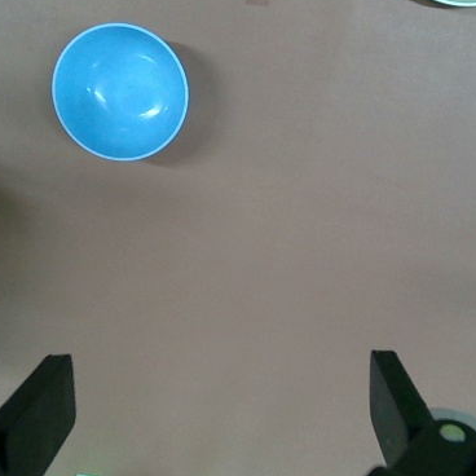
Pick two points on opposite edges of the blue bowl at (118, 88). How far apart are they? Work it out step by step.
Physical span ≈ 13.5 cm
Edge pixels: (120, 23), (120, 159)
Apparent span = 159 - 23 = 136 px
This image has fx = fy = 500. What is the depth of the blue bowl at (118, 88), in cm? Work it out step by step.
Distance from the camera = focal length × physical span / apparent span = 500 × 13.5 / 136 = 49.6 cm
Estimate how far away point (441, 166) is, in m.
0.560
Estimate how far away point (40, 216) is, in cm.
58.1
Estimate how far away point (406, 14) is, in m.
0.526
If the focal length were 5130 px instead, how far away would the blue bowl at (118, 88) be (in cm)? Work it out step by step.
Distance from the camera = focal length × physical span / apparent span = 5130 × 13.5 / 136 = 509.2 cm
